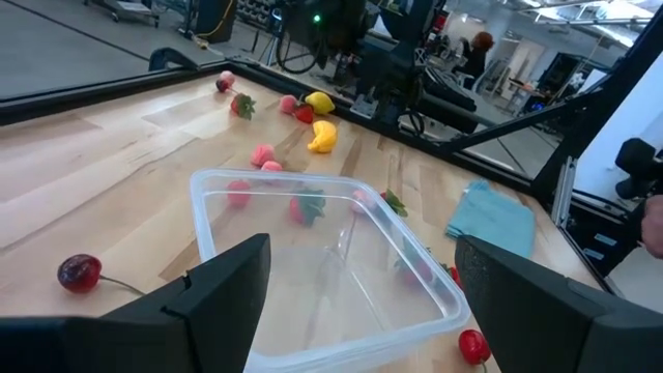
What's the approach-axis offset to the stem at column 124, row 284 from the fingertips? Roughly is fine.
around 0.11 m
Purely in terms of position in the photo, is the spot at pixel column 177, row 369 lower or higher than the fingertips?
lower
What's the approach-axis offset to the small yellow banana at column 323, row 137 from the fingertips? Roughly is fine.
around 0.44 m
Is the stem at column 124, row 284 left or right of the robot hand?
left
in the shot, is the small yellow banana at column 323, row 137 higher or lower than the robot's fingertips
higher
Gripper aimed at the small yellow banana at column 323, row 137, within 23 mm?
no
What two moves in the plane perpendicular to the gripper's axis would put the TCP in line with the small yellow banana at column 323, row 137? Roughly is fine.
left: 0.03 m and down: 0.05 m
